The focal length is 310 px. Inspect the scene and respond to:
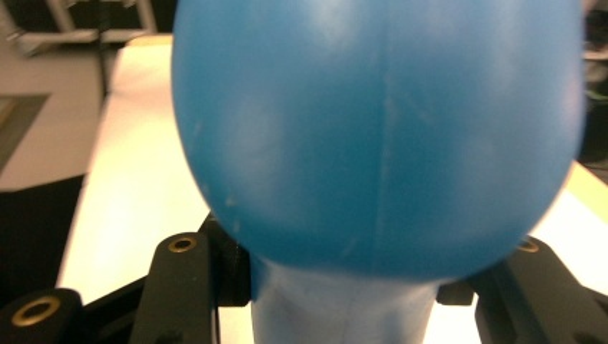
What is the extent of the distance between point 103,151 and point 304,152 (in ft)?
1.181

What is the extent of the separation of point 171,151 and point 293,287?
0.315 m

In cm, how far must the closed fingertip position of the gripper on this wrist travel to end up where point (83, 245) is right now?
24.2

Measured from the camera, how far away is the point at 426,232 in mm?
47

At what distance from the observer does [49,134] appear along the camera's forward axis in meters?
1.216

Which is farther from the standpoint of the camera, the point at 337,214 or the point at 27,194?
the point at 27,194

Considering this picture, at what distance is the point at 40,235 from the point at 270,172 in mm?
451

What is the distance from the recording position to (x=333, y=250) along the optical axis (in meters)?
0.050

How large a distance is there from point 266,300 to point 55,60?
209.2 centimetres

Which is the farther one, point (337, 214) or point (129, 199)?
point (129, 199)

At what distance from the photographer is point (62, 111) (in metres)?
1.322

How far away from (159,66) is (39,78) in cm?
148.7

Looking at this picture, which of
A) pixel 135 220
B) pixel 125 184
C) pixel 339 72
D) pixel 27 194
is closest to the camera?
pixel 339 72

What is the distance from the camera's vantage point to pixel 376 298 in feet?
0.200

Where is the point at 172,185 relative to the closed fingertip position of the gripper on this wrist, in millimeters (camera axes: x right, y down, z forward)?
(-138, 7, 195)

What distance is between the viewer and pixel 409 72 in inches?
1.58

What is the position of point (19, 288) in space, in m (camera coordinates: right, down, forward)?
(-0.306, 0.127, 0.334)

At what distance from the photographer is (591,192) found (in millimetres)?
354

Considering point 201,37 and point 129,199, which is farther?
point 129,199

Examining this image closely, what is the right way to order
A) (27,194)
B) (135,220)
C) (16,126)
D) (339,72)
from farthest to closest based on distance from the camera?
(16,126) > (27,194) > (135,220) > (339,72)

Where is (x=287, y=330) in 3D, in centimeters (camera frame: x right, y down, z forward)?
(-0.4, 4.0, 7.8)

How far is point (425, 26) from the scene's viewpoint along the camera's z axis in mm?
40

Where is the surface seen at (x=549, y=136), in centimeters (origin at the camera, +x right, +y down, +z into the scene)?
(3.6, -0.5, 4.5)

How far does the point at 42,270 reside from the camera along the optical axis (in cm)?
35.2

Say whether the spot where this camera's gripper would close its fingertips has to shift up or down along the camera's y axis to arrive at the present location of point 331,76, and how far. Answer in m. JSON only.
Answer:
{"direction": "up", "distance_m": 0.019}

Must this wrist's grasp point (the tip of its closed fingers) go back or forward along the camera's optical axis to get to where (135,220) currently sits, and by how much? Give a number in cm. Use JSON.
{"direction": "forward", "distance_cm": 16.3}

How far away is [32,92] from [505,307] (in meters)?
1.881
